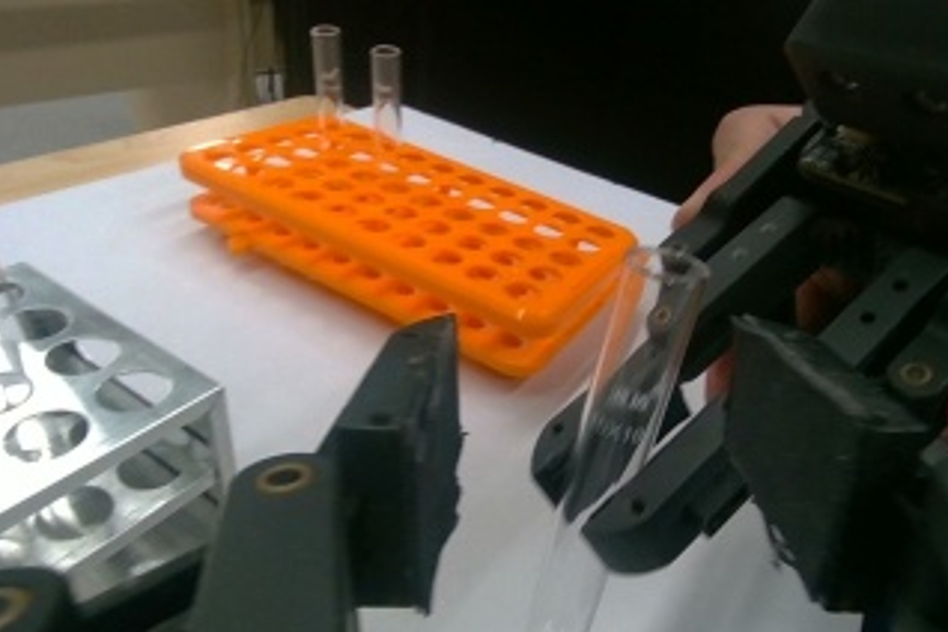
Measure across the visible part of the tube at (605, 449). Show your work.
Actual size ≈ 1.3 cm
Opposite edges: (577, 441), (645, 461)
Apparent size = √((645 - 577)² + (461 - 441)²) = 71 px
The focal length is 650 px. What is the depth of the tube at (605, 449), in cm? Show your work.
Distance = focal length · actual size / apparent size = 650 · 1.3 / 71 = 11.9 cm
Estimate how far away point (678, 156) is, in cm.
109.9
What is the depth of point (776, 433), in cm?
8.5
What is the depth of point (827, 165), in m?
0.15
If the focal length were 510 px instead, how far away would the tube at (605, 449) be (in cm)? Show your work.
Distance = focal length · actual size / apparent size = 510 · 1.3 / 71 = 9.3 cm
